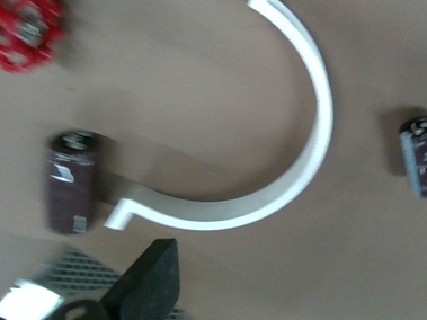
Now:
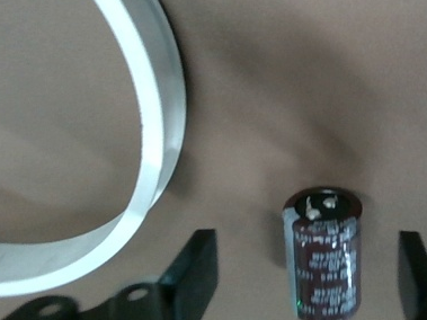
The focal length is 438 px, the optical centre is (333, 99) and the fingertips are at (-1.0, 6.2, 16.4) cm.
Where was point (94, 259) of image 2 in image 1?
[293, 192]
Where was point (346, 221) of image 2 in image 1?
out of view
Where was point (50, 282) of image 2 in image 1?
[266, 212]
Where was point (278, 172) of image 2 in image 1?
[388, 115]
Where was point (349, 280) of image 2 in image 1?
out of view
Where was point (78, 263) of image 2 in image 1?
[283, 196]
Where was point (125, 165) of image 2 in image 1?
[295, 131]
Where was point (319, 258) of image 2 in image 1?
out of view
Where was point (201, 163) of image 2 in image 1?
[342, 118]
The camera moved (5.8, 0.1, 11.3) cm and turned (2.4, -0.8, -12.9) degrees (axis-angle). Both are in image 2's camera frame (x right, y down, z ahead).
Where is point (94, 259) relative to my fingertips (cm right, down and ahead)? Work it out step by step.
In image 1: (293, 192)
Lens distortion: small
Without the rotation = (293, 192) rotated by (-2.4, 0.8, 12.9) degrees = (277, 200)
Parallax in x = 277 - 94 = 183 px
Pixels from centre = 277 - 333 = -56 px
Depth = (focal length * move right - pixels from centre * move ahead) / parallax = (438 * 5.8 - (-56) * 11.3) / 183 = (2540.4 - (-632.8)) / 183 = 3173.2 / 183 = 17.3 cm
Right of the camera ~ -9.6 cm
Down from the camera ~ 6.4 cm
From the fingertips = (right, down, depth) - fingertips = (-9.6, 6.4, 17.3) - (-1.0, 6.2, 16.4) = (-8.6, 0.2, 0.9) cm
Between the fingers? no
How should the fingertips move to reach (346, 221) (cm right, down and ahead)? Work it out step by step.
In image 1: out of view, so can't triangulate
Estimated depth ~ 16.0 cm
Right of the camera = (x - centre x) * depth / focal length = (346 - 333) * 16.0 / 438 = 0.5 cm
Down from the camera = (y - centre y) * depth / focal length = (221 - 99) * 16.0 / 438 = 4.5 cm
From the fingertips = (right, down, depth) - fingertips = (0.5, 4.5, 16.0) - (-1.0, 6.2, 16.4) = (1.5, -1.7, -0.4) cm
Between the fingers? maybe
